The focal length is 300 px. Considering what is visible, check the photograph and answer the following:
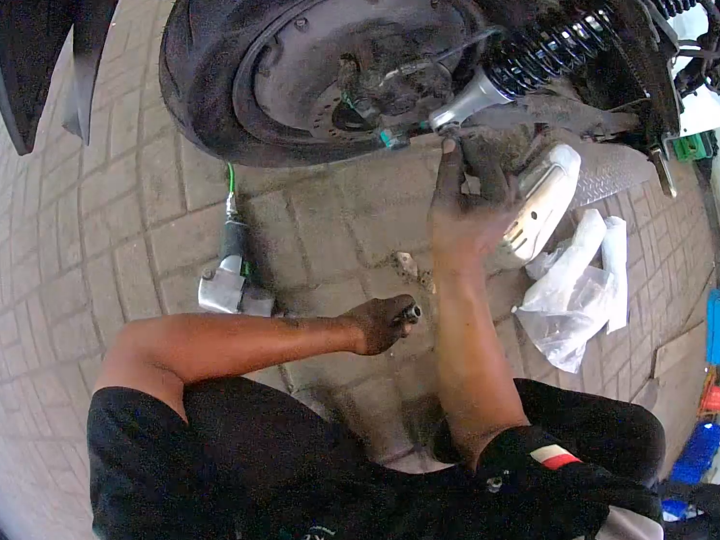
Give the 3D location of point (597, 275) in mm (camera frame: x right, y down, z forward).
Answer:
(566, 18, 546)

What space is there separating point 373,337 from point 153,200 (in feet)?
1.788

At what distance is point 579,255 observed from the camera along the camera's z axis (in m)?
0.598

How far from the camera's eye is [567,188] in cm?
64.2

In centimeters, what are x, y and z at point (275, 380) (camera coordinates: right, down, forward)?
(-16.8, 21.8, 54.1)

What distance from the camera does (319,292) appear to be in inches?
22.35

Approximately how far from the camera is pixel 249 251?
0.544m

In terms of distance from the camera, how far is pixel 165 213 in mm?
525

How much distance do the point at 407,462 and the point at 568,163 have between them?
0.890 meters

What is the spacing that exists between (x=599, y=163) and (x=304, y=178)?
98.0 cm

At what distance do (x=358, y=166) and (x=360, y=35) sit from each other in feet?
1.395

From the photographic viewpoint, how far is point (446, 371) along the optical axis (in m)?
0.310

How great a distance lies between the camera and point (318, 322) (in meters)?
0.353

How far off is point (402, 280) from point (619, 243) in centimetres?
72.2

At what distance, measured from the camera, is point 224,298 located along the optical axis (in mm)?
477

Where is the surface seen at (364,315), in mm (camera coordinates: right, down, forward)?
(6, 59, 381)

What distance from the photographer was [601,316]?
0.555 metres
